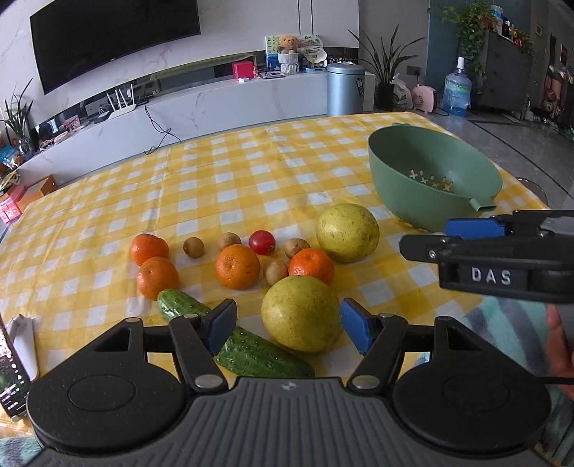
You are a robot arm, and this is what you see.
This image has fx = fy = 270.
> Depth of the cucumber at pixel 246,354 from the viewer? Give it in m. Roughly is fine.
0.19m
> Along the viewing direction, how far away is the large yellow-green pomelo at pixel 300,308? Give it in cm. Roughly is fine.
19cm
